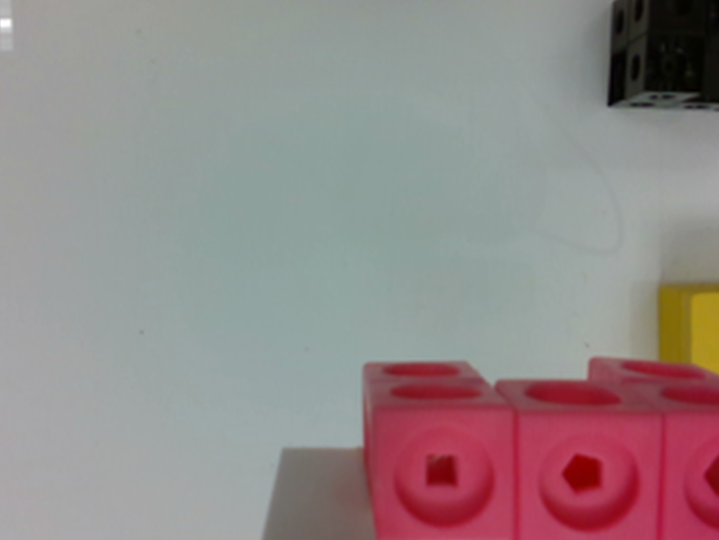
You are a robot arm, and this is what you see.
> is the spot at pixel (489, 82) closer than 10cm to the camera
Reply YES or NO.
NO
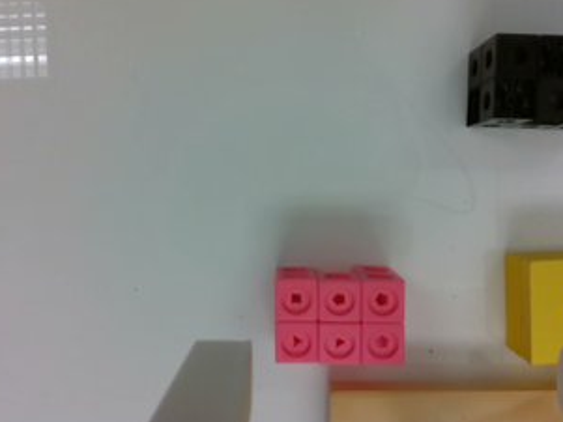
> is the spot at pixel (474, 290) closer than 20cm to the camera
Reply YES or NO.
NO
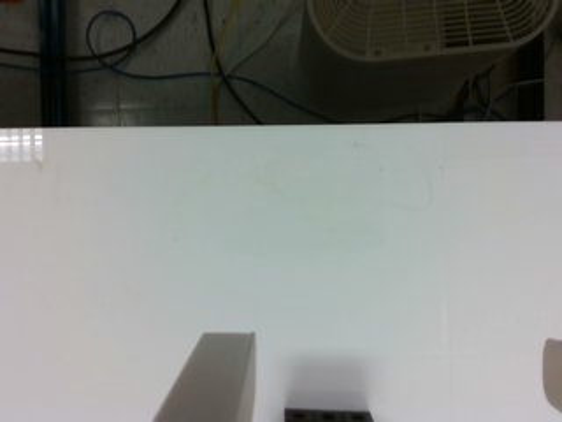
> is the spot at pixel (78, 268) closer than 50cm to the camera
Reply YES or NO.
YES
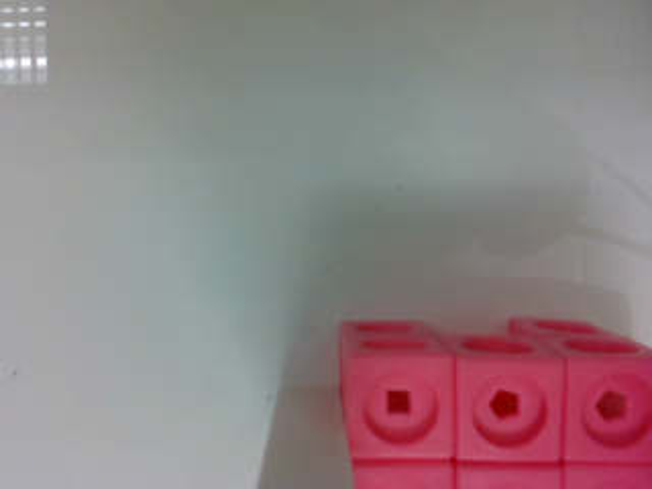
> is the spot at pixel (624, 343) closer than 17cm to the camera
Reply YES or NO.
YES
